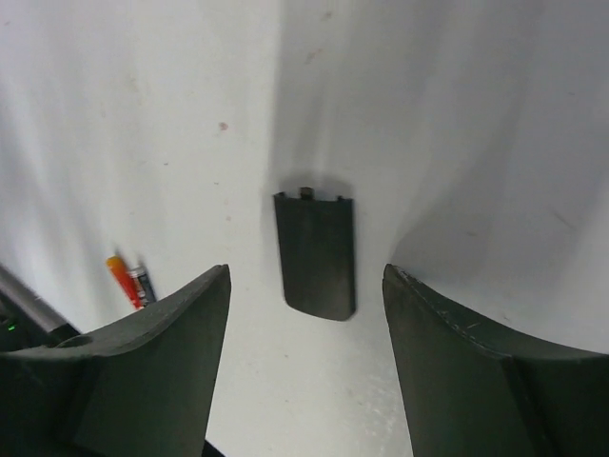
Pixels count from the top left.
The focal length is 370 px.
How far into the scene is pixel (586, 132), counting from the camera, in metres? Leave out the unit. 0.10
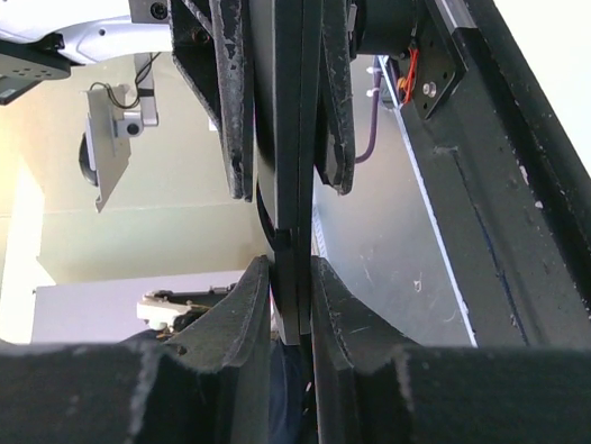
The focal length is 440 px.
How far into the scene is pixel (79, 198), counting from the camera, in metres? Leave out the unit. 1.63
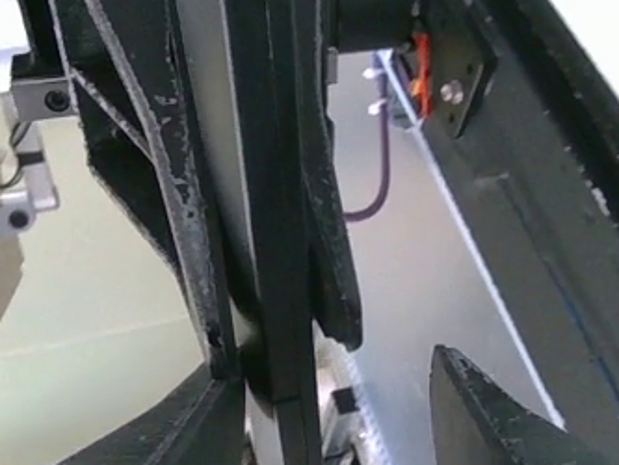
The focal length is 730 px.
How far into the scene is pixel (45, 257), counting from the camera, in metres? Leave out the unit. 1.59
